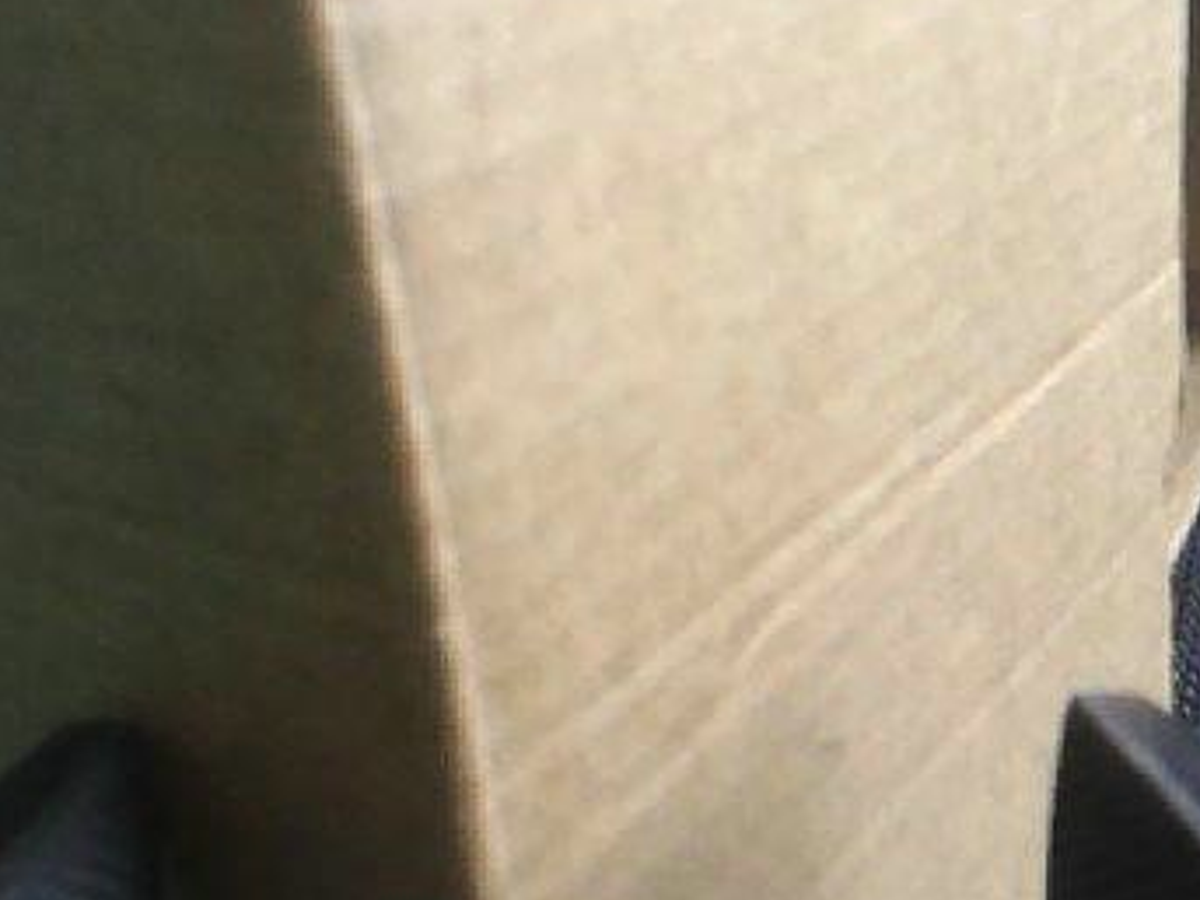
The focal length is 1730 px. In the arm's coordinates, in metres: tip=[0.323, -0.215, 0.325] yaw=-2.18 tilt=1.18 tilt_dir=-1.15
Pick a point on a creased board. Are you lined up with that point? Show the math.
Creased board: at (708, 327)
Where the gripper would land if lowered straight down: (610, 834)
Offset right in the picture: about -0.010 m, ignoring height (the point only appears right of the landing spot because of the viewpoint)
Offset up in the picture: about 0.030 m
Picture right, in the arm's axes = (cos(yaw), sin(yaw)) = (cos(-2.18), sin(-2.18)) = (-0.572, -0.820)
Picture up, in the arm's axes = (-sin(yaw), cos(yaw)) = (0.820, -0.572)
Move = offset right * picture right + offset up * picture up = -0.010 * (-0.572, -0.820) + 0.030 * (0.820, -0.572) = (0.030, -0.009) m
New position = tip + move = (0.323, -0.215) + (0.030, -0.009) = (0.353, -0.224) m
Distance to move = sqrt(0.030^2 + (-0.009)^2) = 0.031 m
Lined up (within 0.02 m)? 0.031 >= 0.02, so no
